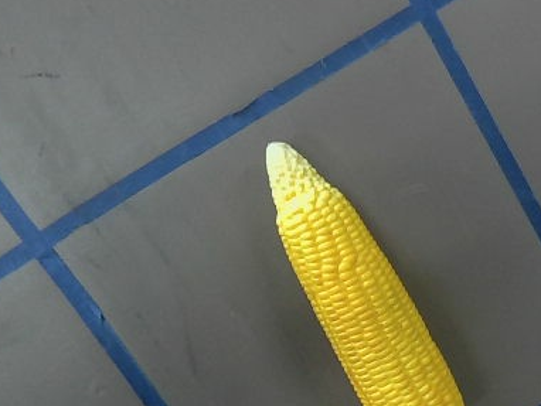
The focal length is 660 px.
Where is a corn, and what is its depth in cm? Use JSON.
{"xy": [395, 369], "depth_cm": 33.0}
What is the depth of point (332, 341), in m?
0.343
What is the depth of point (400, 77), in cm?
35.6
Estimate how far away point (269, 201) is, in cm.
35.6
